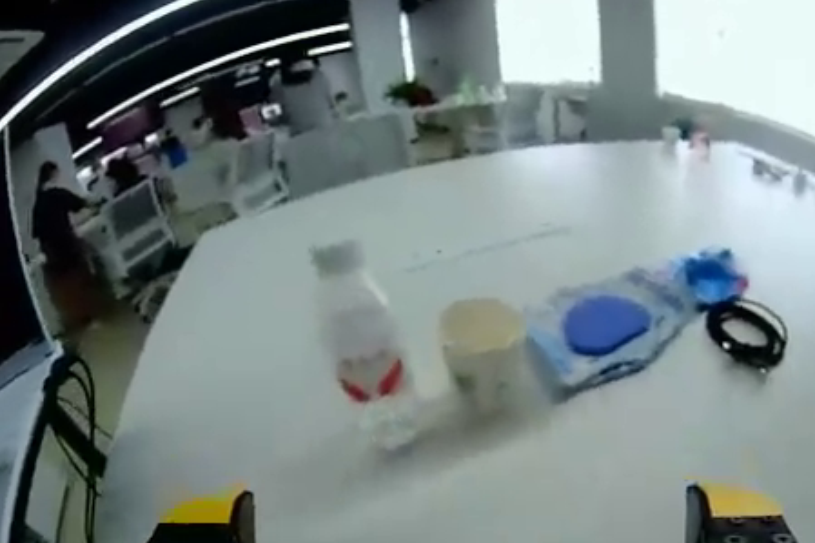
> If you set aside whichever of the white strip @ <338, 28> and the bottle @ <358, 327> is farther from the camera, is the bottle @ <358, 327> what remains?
yes
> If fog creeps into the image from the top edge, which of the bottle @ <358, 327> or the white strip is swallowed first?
the white strip
